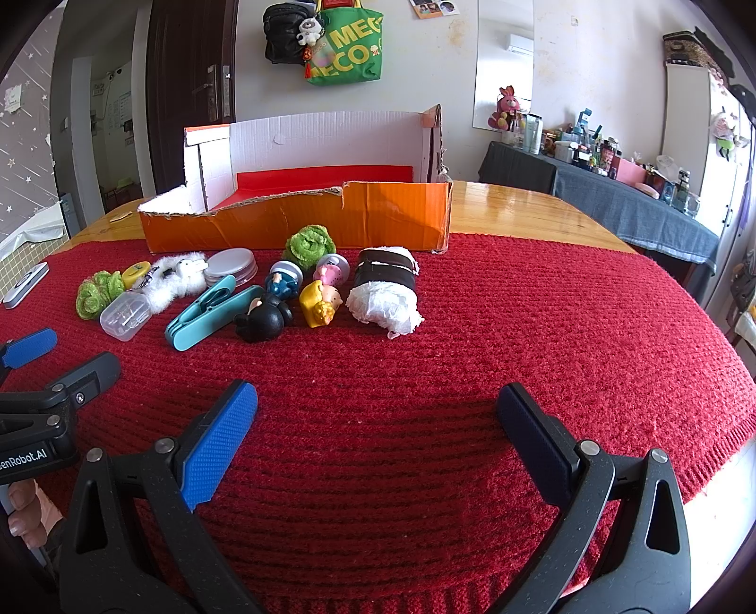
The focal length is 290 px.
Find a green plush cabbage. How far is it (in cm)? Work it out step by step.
Position in the image: (310, 248)
Endpoints: (291, 261), (328, 233)
Size in the image = sqrt((328 - 291)**2 + (261 - 233)**2) = 46 px
Real size ~ 2.8 cm
Depth = focal length * real size / size in the image = 290 * 2.8 / 46 = 17.7 cm
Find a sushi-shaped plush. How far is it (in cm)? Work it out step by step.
Position in the image: (385, 293)
Endpoints: (348, 295), (415, 290)
Size in the image = sqrt((415 - 348)**2 + (295 - 290)**2) = 67 px
Real size ~ 3.3 cm
Depth = focal length * real size / size in the image = 290 * 3.3 / 67 = 14.3 cm
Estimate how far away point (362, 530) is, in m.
0.07
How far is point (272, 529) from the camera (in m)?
0.07
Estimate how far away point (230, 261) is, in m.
0.18
